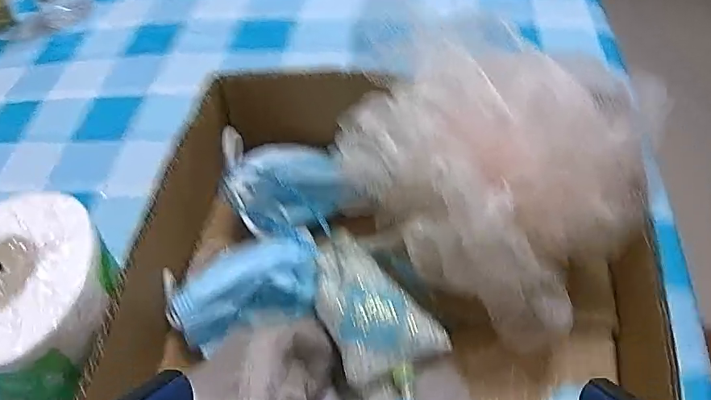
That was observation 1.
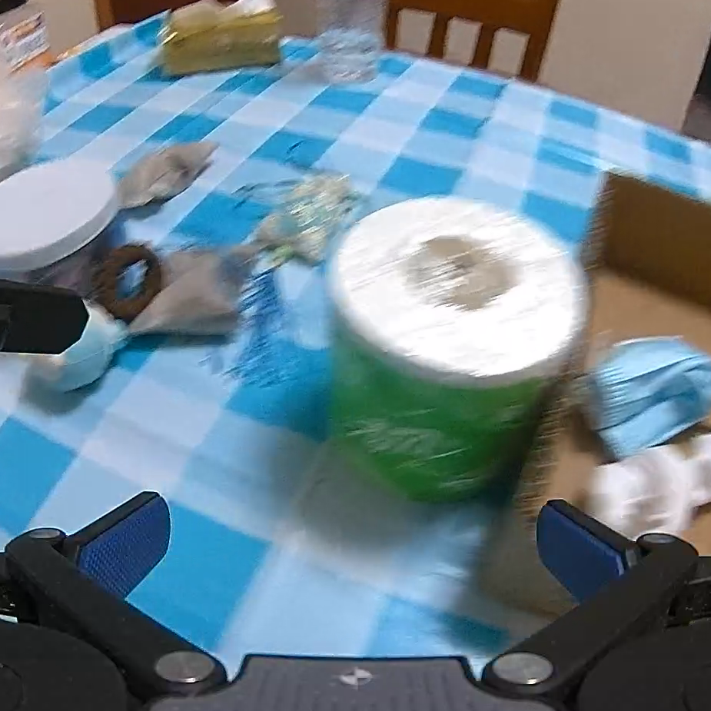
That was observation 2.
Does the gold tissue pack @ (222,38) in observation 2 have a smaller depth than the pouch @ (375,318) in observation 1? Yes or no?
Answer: No.
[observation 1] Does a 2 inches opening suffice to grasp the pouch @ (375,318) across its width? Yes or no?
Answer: Yes.
